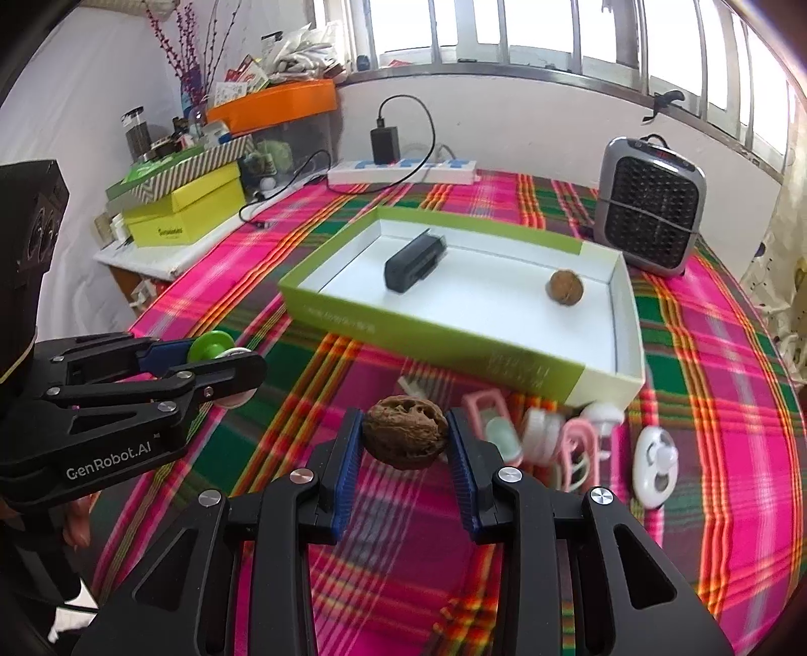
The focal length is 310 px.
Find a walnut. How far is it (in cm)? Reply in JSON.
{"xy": [404, 431], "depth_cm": 10.1}
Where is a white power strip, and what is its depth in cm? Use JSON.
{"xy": [455, 171], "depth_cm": 42.5}
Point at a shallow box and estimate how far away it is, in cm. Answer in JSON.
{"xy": [483, 315], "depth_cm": 21.7}
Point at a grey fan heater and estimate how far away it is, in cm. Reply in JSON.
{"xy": [651, 199], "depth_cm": 20.0}
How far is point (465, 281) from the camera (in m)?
0.247
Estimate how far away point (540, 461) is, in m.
0.127
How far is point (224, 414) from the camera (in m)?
0.176
